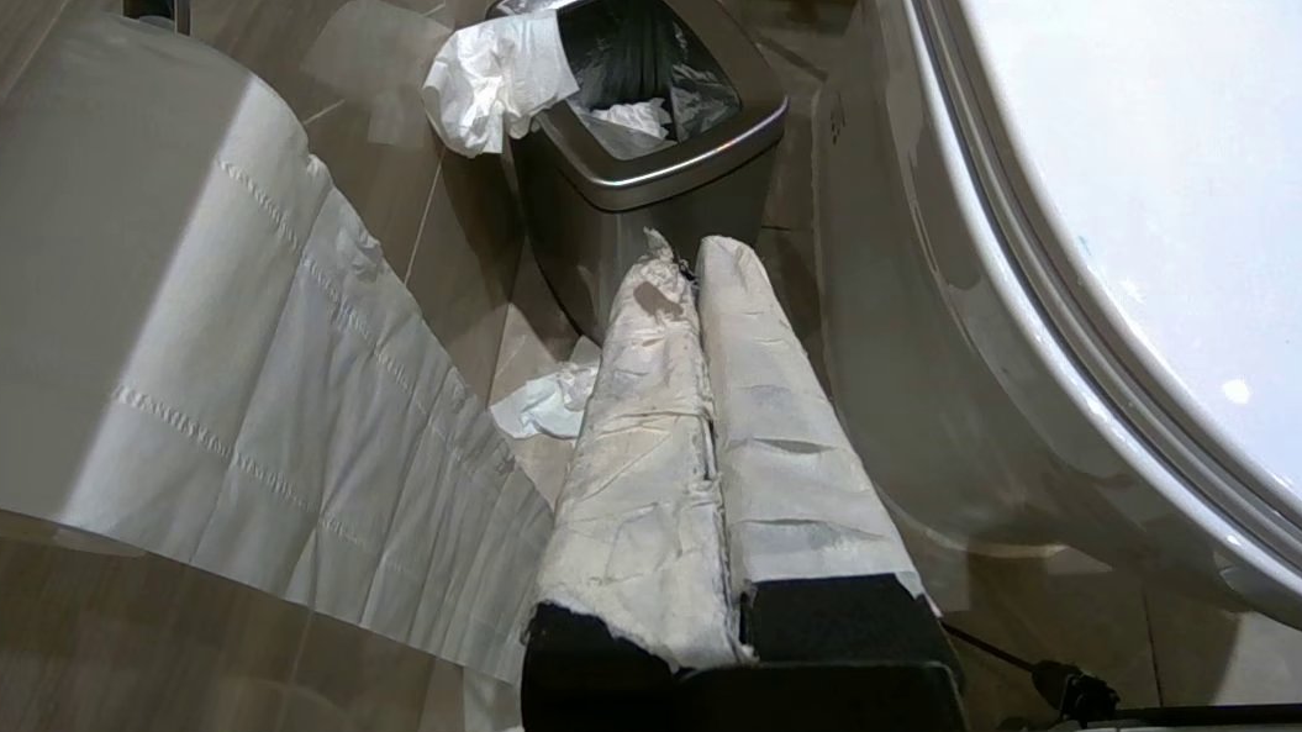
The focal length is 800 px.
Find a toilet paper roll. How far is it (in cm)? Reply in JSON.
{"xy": [145, 368], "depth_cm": 14.8}
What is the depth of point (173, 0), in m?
0.174
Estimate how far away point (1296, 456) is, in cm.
29.5
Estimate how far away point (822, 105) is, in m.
0.902
